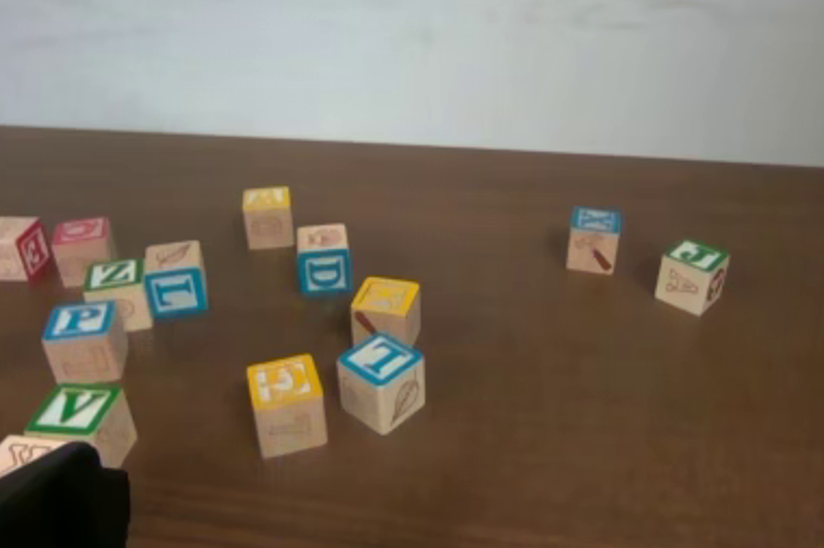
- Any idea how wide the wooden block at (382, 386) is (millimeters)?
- The estimated width of the wooden block at (382, 386) is 46mm.
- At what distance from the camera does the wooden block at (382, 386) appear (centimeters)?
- Looking through the camera, the wooden block at (382, 386) is about 32.1cm away.
